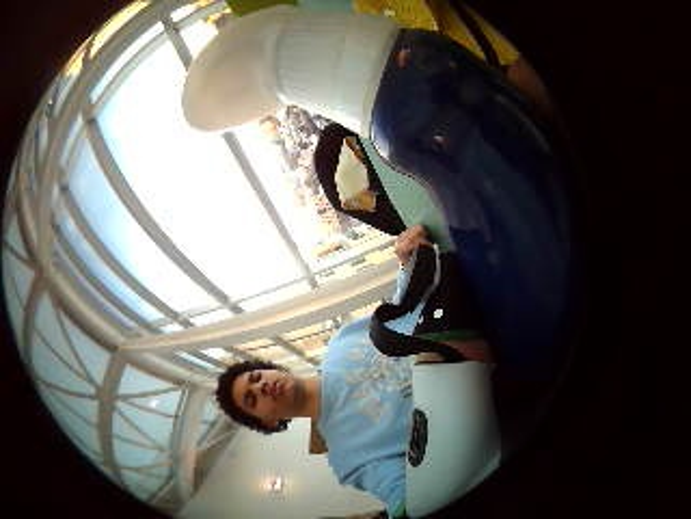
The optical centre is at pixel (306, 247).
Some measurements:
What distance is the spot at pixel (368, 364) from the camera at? roughly 35.2 centimetres
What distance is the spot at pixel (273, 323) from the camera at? roughly 154.9 centimetres
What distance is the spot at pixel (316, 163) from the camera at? roughly 71.6 centimetres
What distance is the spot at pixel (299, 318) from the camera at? roughly 152.5 centimetres
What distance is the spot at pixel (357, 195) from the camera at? roughly 64.5 centimetres
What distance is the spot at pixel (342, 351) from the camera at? roughly 42.2 centimetres
